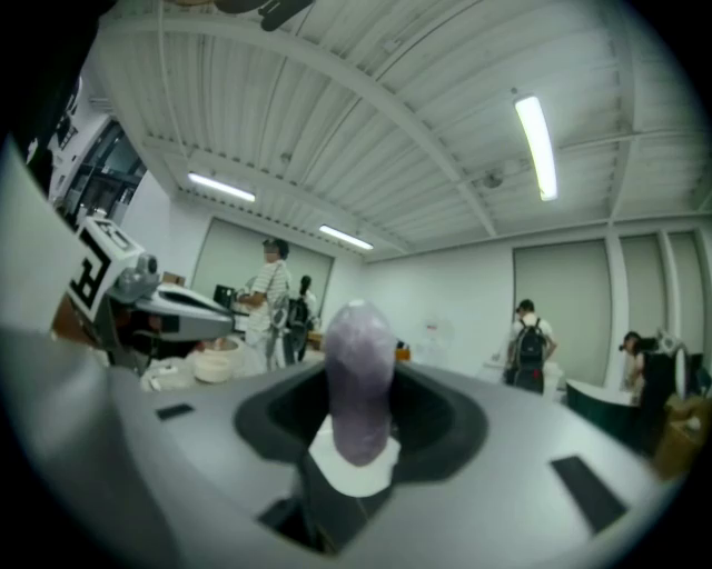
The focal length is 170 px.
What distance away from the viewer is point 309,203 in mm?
2526

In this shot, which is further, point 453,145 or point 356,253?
point 356,253

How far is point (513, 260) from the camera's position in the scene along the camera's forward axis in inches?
86.00

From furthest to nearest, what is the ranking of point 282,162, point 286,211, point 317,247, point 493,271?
point 317,247 → point 286,211 → point 493,271 → point 282,162

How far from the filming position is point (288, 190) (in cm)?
232.0

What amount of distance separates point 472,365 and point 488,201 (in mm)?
2539

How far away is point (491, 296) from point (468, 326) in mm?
633

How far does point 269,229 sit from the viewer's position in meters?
3.838

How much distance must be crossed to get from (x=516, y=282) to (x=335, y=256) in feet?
14.356

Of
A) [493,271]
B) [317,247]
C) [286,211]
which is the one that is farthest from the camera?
[317,247]

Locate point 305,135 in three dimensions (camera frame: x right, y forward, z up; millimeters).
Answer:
(-615, 1448, 1601)

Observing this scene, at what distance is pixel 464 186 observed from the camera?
1.531 metres

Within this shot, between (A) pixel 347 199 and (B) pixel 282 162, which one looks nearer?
(B) pixel 282 162

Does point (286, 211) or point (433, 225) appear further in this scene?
point (286, 211)

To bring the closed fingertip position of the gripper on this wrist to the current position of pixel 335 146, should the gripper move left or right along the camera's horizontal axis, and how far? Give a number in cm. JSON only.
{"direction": "left", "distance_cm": 28.4}

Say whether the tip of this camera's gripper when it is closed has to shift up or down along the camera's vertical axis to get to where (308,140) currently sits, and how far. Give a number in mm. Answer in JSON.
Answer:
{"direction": "up", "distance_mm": 1639}

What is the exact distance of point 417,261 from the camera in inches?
148.88

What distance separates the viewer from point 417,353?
2805 millimetres

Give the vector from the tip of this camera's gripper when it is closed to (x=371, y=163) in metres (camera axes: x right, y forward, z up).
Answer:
(0.128, 1.680, 1.462)

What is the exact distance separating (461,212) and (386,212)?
48.53 inches

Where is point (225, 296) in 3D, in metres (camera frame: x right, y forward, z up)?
(-2.876, 2.955, -0.350)

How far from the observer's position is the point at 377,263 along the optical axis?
16.201ft

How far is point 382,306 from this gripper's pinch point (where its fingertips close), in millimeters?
4330

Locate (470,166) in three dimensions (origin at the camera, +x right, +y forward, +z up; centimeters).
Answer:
(121.6, 145.1, 127.1)

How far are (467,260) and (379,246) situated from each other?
2.248 metres

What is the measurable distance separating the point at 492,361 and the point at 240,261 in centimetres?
530.5

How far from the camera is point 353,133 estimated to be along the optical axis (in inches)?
55.32
